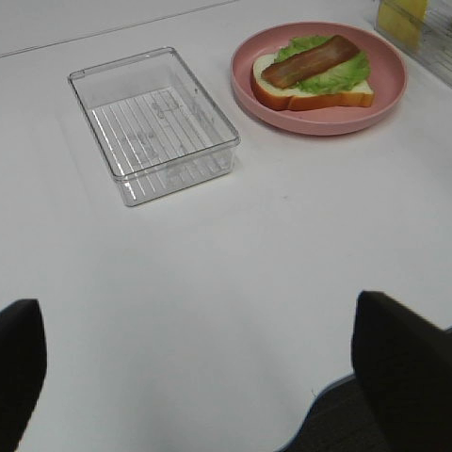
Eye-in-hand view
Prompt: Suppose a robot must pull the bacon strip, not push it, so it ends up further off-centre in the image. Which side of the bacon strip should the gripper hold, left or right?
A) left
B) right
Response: B

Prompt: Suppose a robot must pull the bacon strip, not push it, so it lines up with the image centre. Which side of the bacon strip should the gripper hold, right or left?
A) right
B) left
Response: B

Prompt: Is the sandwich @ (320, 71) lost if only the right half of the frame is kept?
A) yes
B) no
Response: B

